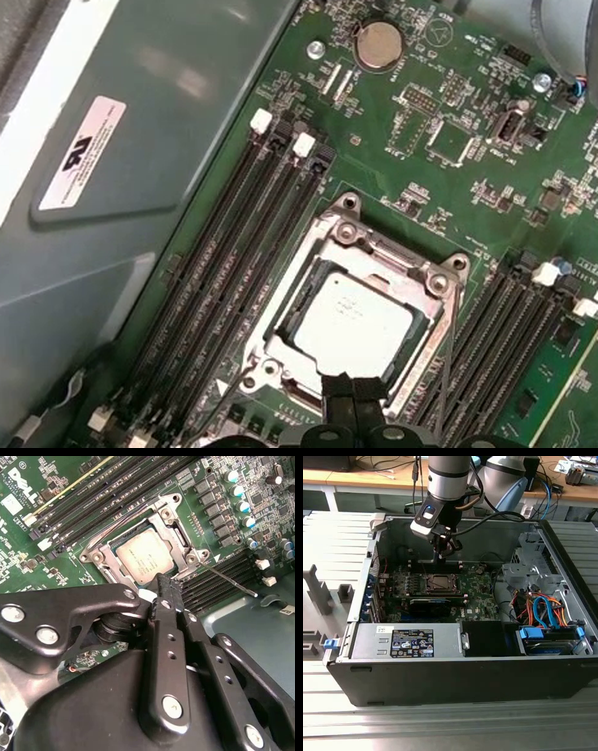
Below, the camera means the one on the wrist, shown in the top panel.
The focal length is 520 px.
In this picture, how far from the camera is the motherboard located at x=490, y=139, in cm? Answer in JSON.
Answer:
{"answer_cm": 22.3}
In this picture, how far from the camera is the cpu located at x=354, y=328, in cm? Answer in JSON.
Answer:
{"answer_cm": 22.6}
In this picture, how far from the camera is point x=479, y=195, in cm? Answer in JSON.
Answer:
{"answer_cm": 22.5}
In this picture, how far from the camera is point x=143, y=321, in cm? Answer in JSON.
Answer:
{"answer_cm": 24.1}
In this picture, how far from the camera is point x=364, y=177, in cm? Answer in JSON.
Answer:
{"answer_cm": 22.8}
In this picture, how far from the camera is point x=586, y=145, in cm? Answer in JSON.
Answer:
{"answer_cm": 21.9}
